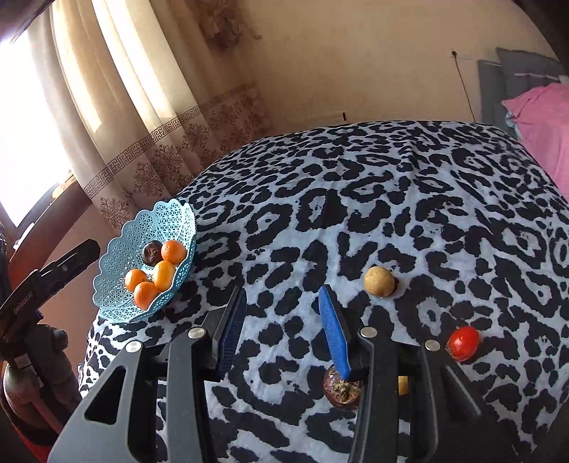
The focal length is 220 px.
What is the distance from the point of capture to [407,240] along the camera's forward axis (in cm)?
20.1

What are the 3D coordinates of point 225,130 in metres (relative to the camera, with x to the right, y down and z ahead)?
(-0.349, -0.635, 1.191)

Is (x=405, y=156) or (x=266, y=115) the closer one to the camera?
(x=405, y=156)

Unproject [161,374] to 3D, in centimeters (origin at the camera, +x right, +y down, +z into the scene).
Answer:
(-4.6, 5.3, 6.1)

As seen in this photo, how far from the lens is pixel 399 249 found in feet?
0.655

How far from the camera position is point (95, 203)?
0.532m

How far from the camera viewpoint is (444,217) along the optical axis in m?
0.197

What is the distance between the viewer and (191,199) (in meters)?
0.418

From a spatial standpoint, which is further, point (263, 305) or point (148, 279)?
point (148, 279)

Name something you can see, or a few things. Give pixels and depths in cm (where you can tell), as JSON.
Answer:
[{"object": "basket", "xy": [117, 249], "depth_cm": 31.2}, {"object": "dark fruit", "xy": [341, 388], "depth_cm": 11.8}, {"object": "red tomato", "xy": [463, 343]}, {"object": "leopard blanket", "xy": [391, 178], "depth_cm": 26.7}, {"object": "tan round fruit", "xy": [379, 280], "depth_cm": 16.4}]

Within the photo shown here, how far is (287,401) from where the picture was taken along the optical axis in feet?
0.456

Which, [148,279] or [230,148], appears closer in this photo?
[148,279]

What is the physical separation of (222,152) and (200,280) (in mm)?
1088

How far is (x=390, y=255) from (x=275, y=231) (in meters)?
0.143

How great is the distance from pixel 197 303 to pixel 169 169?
2.340 feet

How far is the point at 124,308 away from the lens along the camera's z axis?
0.827ft

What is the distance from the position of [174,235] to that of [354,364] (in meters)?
0.346

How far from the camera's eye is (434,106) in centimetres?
104.1
